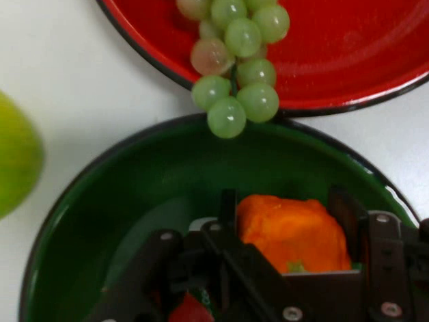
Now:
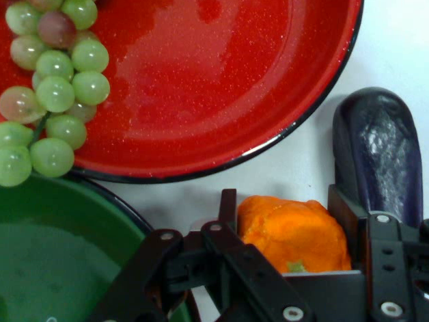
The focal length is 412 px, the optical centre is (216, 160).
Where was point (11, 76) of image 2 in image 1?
[170, 33]
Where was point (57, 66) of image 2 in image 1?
[233, 8]
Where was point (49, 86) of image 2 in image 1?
[240, 29]
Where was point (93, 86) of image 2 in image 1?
[276, 21]
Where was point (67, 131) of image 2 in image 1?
[262, 74]
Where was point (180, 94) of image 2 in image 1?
[342, 13]
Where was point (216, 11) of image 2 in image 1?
out of view
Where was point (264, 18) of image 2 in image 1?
out of view
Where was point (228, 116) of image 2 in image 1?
[402, 26]
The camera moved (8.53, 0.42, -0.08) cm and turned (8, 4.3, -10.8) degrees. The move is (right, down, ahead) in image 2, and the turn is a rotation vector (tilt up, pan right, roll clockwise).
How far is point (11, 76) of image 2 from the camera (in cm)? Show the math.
Same point in image 1: (170, 33)
Lens distortion: small
Corrected for the turn = (170, 33) rotated by (-8, -4.3, 10.8) degrees = (159, 84)
Disparity in x = 159 − 11 = 148 px
Pixels from centre = 159 − 216 = -57 px
Depth = (focal length × move right − pixels from centre × move ahead) ÷ disparity = (412 × 8.53 − (-57) × (-0.08)) ÷ 148 = (3514.36 − 4.56) ÷ 148 = 3509.8 ÷ 148 = 23.7 cm
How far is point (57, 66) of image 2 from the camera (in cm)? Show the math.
Same point in image 1: (233, 8)
Lens distortion: small
Corrected for the turn = (233, 8) rotated by (-8, -4.3, 10.8) degrees = (224, 73)
Disparity in x = 224 − 57 = 167 px
Pixels from centre = 224 − 216 = 8 px
Depth = (focal length × move right − pixels from centre × move ahead) ÷ disparity = (412 × 8.53 − 8 × (-0.08)) ÷ 167 = (3514.36 − (-0.64)) ÷ 167 = 3515 ÷ 167 = 21.0 cm
